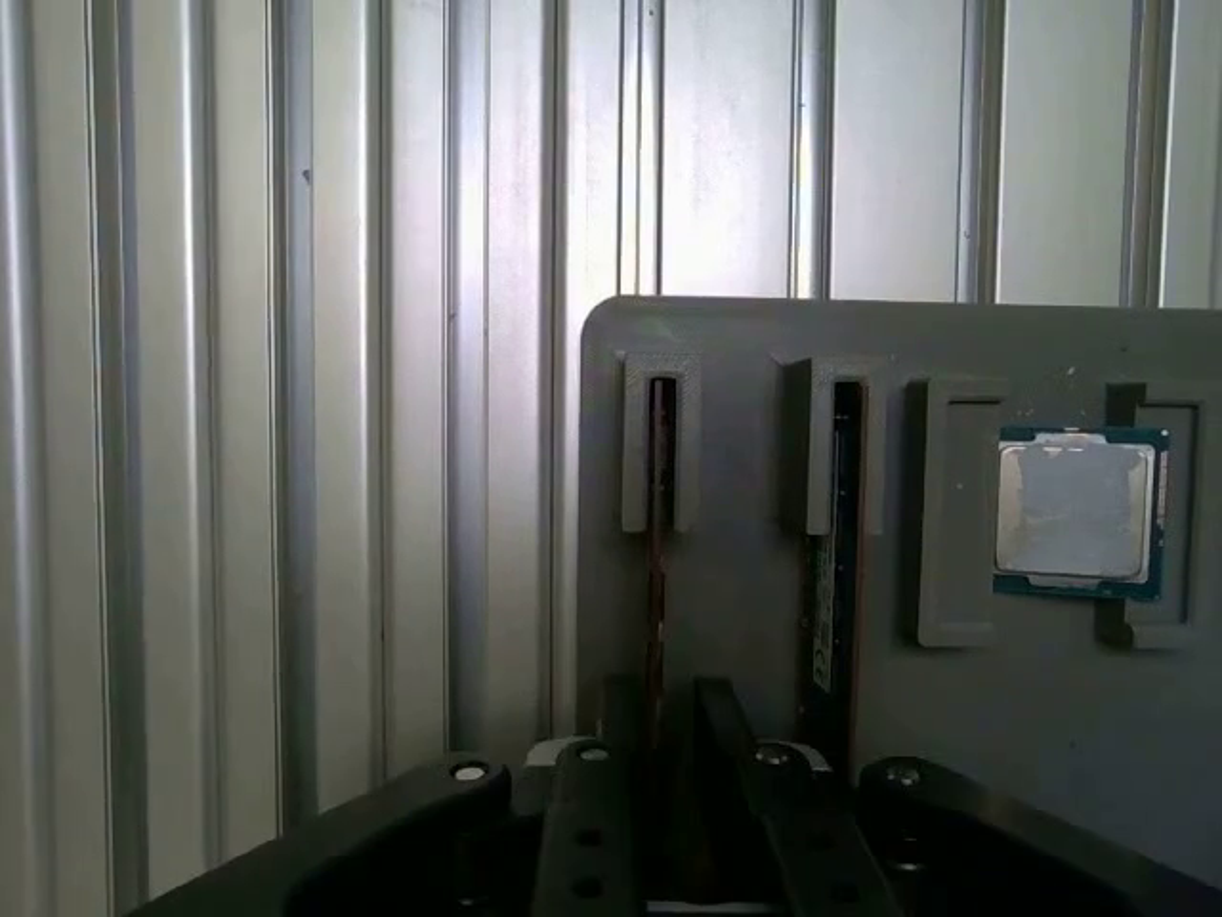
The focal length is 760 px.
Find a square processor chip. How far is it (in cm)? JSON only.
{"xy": [1079, 491], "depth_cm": 16.0}
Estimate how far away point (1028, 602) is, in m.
0.170
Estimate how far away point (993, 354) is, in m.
0.166
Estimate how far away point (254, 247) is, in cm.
17.2
